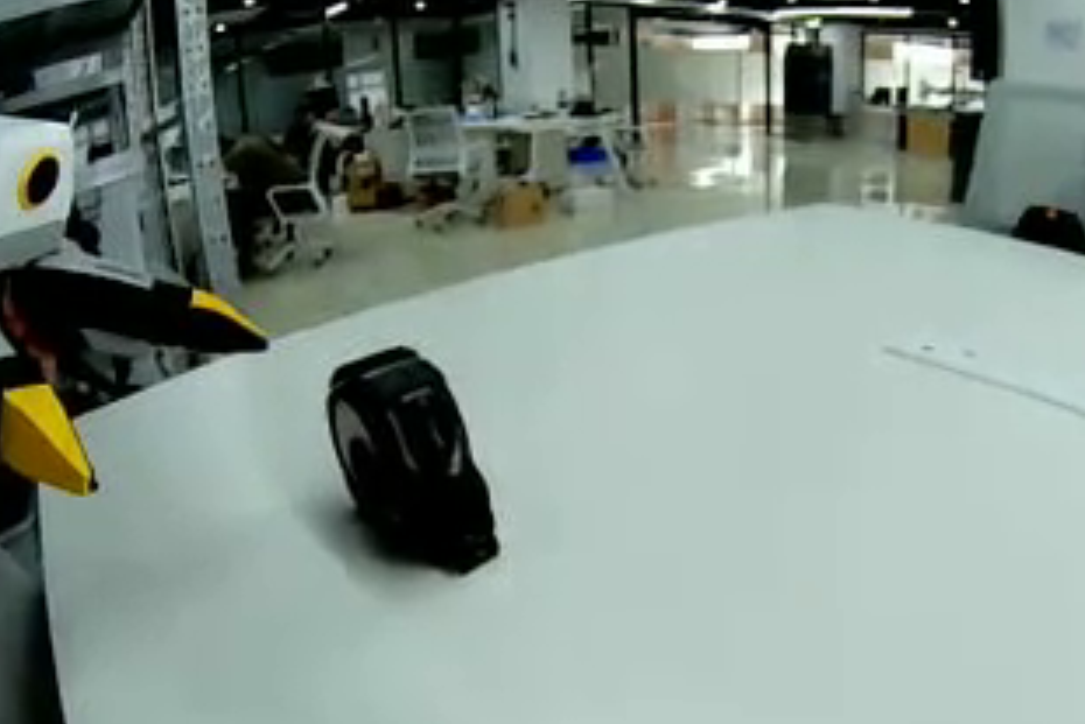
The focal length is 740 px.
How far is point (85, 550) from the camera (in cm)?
33.9
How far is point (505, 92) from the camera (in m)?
5.10
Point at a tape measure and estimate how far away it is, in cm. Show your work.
Pixel: (414, 466)
Edge pixels: (370, 354), (445, 569)
Span in pixels = sqrt((445 - 370)^2 + (569 - 354)^2) = 228 px
True span: about 10.4 cm
Depth = focal length * true span / span in pixels = 740 * 10.4 / 228 = 33.8 cm
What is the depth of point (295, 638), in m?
0.28
